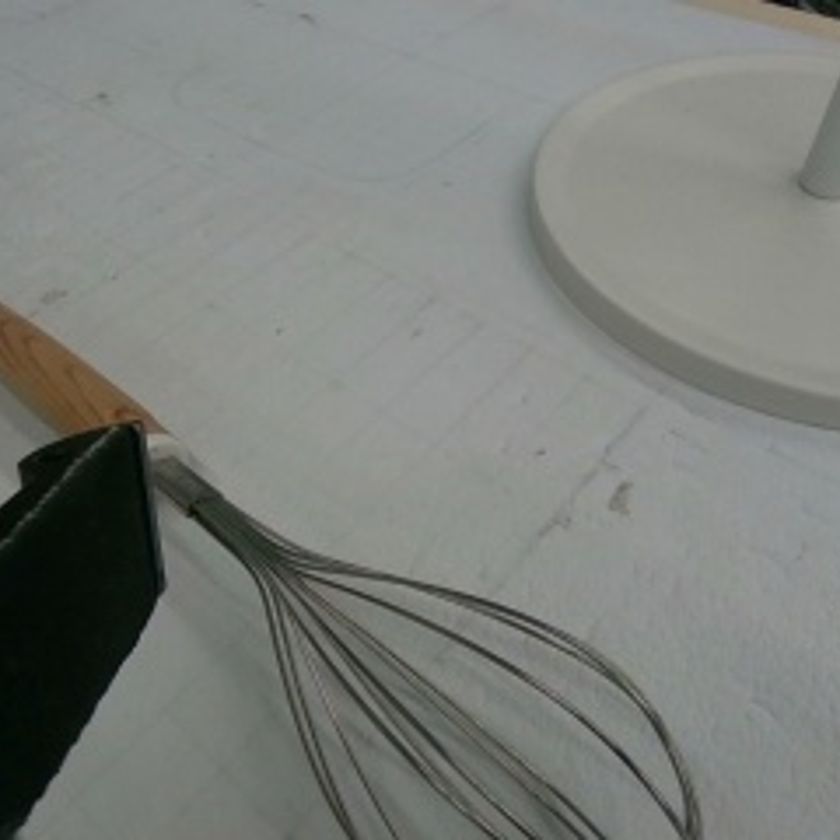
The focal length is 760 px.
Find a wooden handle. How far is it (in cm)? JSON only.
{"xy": [50, 376], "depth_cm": 20.6}
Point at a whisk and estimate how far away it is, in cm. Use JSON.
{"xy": [379, 715], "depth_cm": 16.2}
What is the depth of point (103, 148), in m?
0.322
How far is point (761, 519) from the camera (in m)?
0.191
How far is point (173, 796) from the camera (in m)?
0.153
